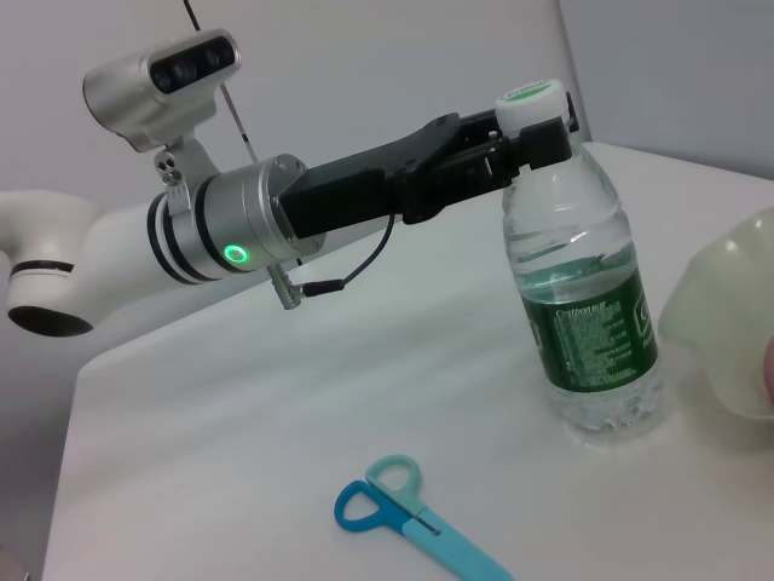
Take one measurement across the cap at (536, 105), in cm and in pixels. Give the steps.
Physical size ≈ 3.2 cm
Opposite edges: (496, 117), (566, 97)
Size in pixels = √((566 − 496)² + (117 − 97)²) = 73 px
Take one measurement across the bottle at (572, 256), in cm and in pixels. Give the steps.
Physical size ≈ 17.6 cm
Opposite edges: (521, 88), (625, 426)
Size in pixels = √((625 − 521)² + (426 − 88)²) = 354 px
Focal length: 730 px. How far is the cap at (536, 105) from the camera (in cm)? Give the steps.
Distance from the camera = focal length × physical size ÷ size in pixels = 730 × 3.2 ÷ 73 = 32.0 cm
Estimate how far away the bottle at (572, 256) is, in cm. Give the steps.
Distance from the camera = focal length × physical size ÷ size in pixels = 730 × 17.6 ÷ 354 = 36.3 cm
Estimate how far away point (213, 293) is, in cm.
76.8
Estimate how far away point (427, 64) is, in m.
0.77
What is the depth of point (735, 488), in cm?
32.4
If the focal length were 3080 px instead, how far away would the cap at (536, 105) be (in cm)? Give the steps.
Distance from the camera = focal length × physical size ÷ size in pixels = 3080 × 3.2 ÷ 73 = 135.0 cm
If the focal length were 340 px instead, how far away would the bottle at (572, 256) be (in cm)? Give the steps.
Distance from the camera = focal length × physical size ÷ size in pixels = 340 × 17.6 ÷ 354 = 16.9 cm
